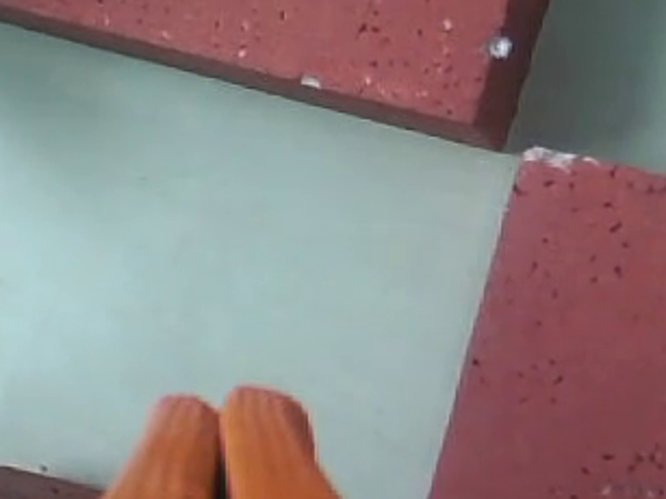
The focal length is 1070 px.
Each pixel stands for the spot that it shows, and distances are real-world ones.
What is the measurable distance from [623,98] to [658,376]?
8.3cm

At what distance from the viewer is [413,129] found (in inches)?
11.05

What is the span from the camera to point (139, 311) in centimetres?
31.0

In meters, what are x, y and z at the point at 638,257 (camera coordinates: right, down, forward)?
(0.062, 0.001, 0.227)

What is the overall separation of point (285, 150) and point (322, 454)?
0.275 feet

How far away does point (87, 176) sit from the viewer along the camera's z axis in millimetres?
318

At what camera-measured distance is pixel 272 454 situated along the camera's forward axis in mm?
101

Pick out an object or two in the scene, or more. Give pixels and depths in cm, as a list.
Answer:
- bare table (81,254): 31.6 cm

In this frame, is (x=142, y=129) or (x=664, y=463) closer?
(x=664, y=463)

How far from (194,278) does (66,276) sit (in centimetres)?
4.2

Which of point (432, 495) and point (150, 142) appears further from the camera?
point (150, 142)

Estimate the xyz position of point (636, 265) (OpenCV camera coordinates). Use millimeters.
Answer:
(61, 3, 227)

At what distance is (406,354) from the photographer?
287 mm

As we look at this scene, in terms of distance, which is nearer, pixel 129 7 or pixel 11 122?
pixel 129 7

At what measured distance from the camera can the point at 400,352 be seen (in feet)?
0.943

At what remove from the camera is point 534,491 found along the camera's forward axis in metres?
0.229

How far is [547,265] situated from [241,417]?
13.6 cm

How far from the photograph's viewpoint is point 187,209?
0.308 meters
